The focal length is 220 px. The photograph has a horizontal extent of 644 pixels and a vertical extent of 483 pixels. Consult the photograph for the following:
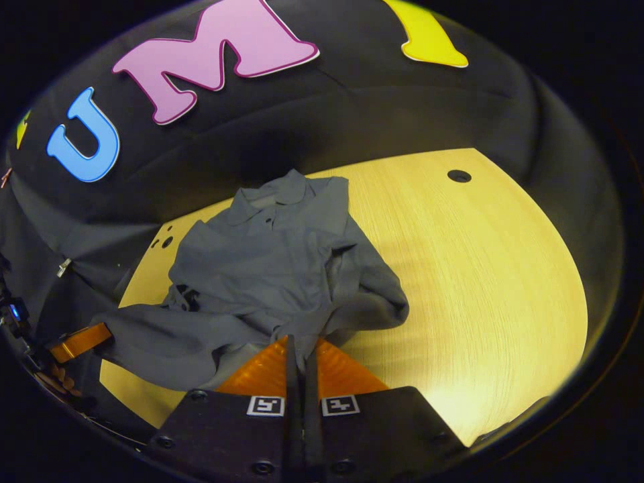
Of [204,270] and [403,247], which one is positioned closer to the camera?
[403,247]

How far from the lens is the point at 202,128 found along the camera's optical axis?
0.35 meters

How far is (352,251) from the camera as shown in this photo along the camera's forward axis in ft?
0.98

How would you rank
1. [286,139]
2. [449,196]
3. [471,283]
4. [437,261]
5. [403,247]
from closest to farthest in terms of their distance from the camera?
[471,283]
[437,261]
[403,247]
[449,196]
[286,139]

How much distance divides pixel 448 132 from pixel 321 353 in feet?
1.88

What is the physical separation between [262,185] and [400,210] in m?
0.38

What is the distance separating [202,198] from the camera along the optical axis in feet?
1.91

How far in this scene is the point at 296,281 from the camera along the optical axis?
29.6 centimetres

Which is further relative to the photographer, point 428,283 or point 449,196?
point 449,196

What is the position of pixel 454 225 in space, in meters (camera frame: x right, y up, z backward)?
(0.218, 0.031, -0.305)

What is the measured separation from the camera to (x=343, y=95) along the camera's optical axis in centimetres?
32.5

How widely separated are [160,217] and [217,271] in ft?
1.69

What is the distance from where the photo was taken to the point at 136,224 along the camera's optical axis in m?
0.63

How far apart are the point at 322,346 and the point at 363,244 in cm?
21.3

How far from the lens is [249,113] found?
1.112ft

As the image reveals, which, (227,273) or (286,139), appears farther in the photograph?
(286,139)

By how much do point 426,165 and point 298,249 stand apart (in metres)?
0.37

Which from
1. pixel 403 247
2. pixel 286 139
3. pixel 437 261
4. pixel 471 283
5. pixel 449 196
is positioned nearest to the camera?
pixel 471 283

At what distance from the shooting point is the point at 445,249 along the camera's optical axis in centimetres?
28.2

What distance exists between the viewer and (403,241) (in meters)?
0.32

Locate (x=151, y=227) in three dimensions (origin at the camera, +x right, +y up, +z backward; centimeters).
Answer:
(-69.9, 7.5, -68.5)

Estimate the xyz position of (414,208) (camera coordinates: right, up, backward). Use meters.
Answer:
(0.168, 0.068, -0.359)

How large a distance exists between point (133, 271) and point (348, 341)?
1.06m
